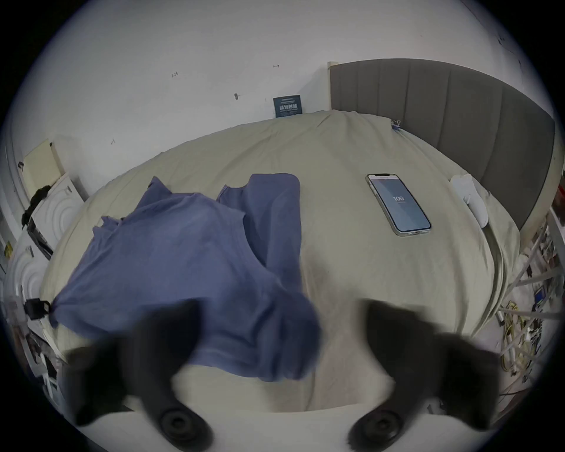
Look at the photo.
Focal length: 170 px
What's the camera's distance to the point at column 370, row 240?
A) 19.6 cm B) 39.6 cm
A)
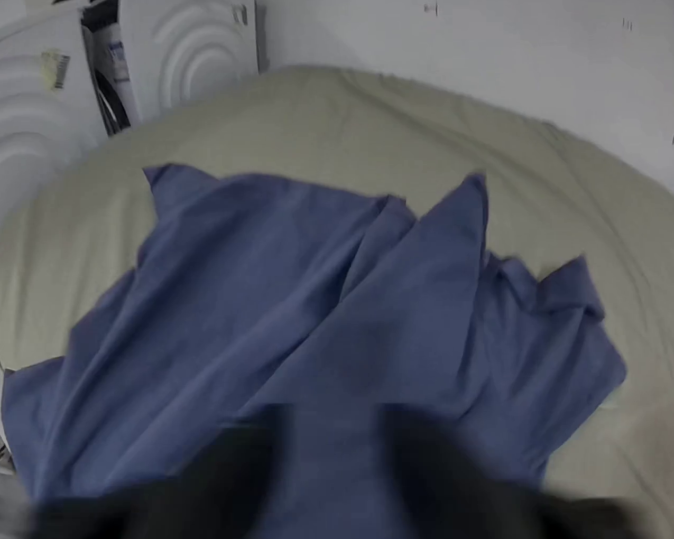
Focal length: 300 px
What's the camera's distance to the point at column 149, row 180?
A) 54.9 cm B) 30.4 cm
B)
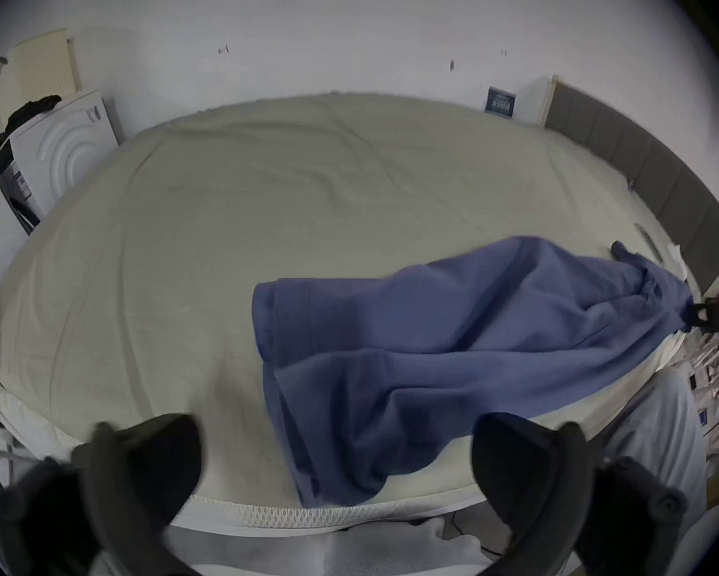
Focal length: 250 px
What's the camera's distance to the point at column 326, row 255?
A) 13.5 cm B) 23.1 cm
B)
